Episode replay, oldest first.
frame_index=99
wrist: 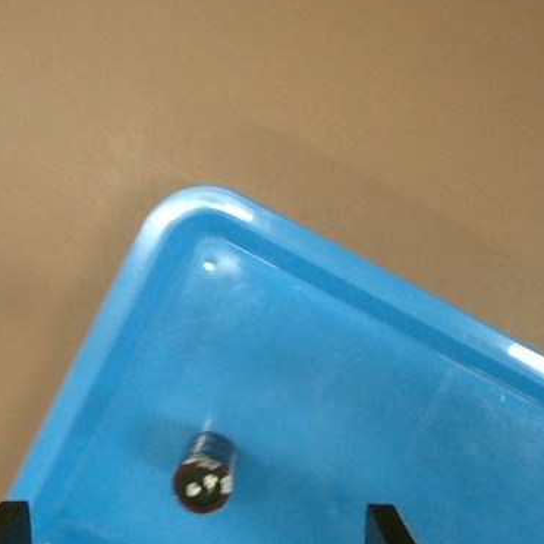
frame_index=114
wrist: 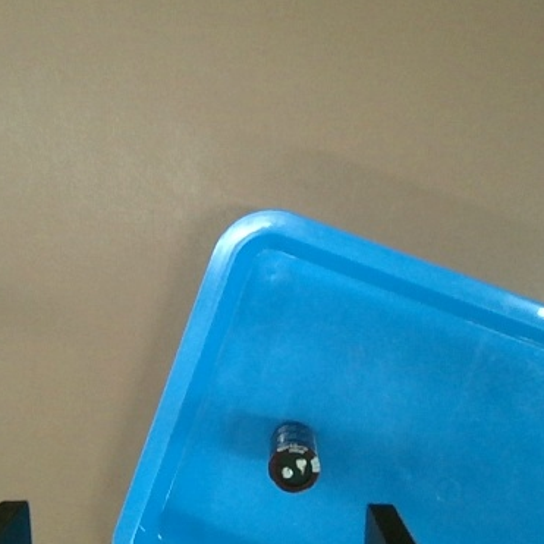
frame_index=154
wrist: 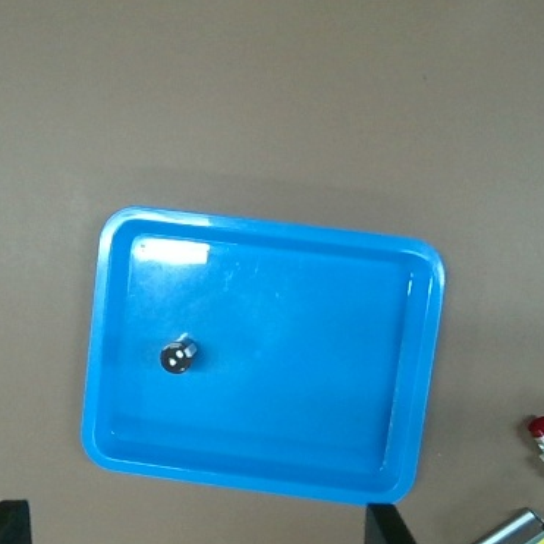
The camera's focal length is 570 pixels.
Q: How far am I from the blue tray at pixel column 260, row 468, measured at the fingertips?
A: 42.5 centimeters
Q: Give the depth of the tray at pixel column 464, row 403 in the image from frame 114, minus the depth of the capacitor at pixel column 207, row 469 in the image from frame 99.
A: 8.2 centimeters
